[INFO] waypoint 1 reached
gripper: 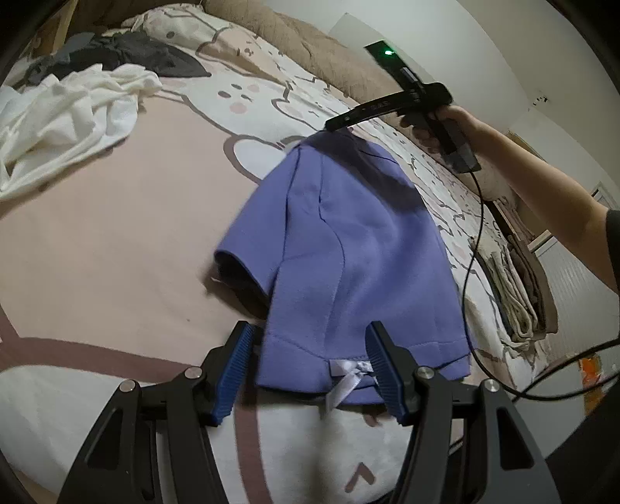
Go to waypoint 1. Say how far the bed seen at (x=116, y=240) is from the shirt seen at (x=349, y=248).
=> Approx. 0.161 meters.
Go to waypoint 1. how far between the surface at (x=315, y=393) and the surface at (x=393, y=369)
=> Approx. 0.055 meters.
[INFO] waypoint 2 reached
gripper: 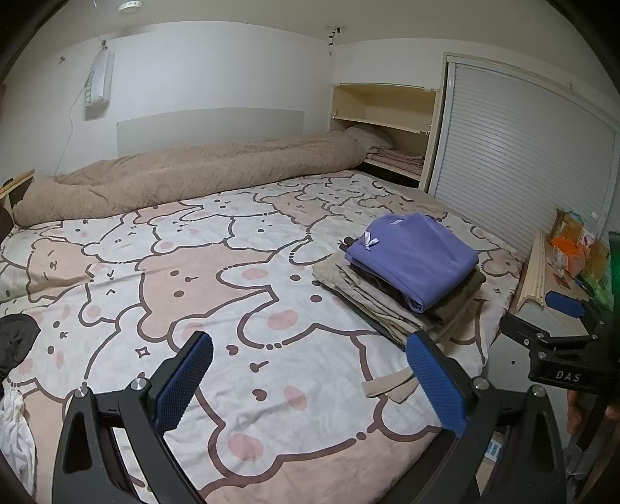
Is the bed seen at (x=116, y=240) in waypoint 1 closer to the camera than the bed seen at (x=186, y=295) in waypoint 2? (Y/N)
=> Y.
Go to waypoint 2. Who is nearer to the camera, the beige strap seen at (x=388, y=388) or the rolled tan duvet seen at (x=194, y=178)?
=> The beige strap.
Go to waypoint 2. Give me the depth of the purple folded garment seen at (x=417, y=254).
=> Approx. 0.397 meters.
